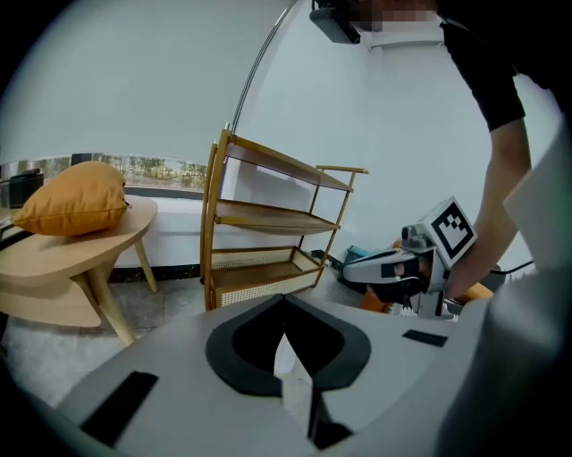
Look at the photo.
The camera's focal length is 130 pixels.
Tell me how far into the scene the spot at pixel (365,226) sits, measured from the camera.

1080 millimeters

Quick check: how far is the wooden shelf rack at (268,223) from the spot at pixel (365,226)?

997 millimeters

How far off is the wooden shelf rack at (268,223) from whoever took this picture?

439 millimeters

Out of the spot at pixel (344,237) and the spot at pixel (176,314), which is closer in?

The spot at pixel (176,314)

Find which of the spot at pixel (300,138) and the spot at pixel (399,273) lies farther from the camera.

The spot at pixel (300,138)

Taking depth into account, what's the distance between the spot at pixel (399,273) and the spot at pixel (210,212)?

422 millimeters

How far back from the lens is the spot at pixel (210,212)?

350 millimeters

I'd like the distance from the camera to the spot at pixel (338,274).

1147 millimeters

